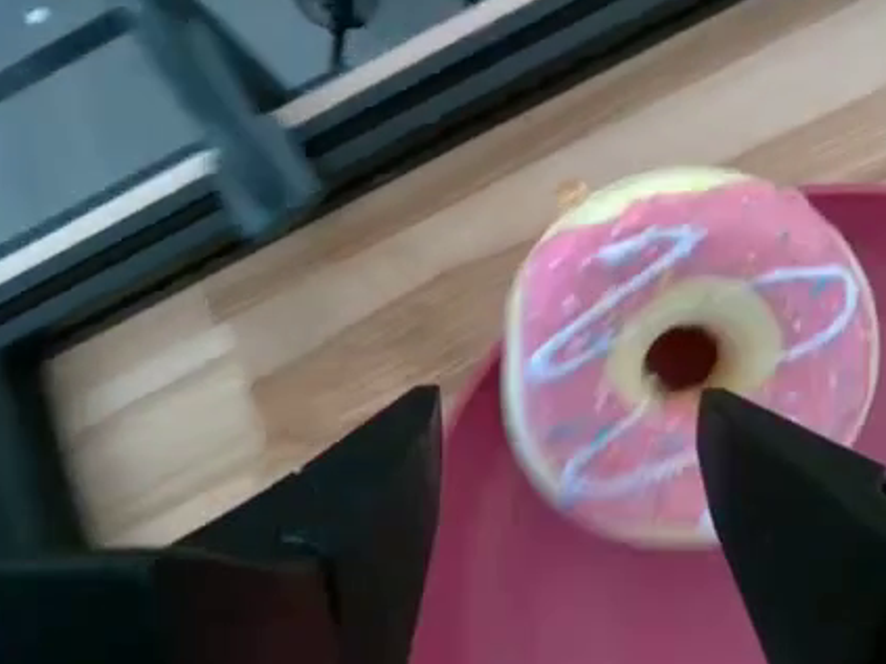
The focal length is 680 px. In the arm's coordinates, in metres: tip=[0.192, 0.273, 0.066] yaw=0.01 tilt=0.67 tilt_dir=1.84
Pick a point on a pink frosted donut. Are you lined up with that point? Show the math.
Pink frosted donut: at (685, 350)
Going straight down, the gripper lands at: (591, 441)
Gap right in the image ≈ 0.020 m
Gap up in the image ≈ 0.019 m
Image right, in the arm's axes = (cos(yaw), sin(yaw)) = (cos(0.01), sin(0.01)) = (1.000, 0.010)
Image up, in the arm's axes = (-sin(yaw), cos(yaw)) = (-0.010, 1.000)
Move = gap right · image right + gap up · image up = 0.020 · (1.000, 0.010) + 0.019 · (-0.010, 1.000) = (0.020, 0.019) m
Target = tip + move = (0.192, 0.273) + (0.020, 0.019) = (0.212, 0.292) m
Length of the move = √(0.020² + 0.019²) = 0.028 m
Lined up (within 0.02 m)? 0.028 ≥ 0.02, so no
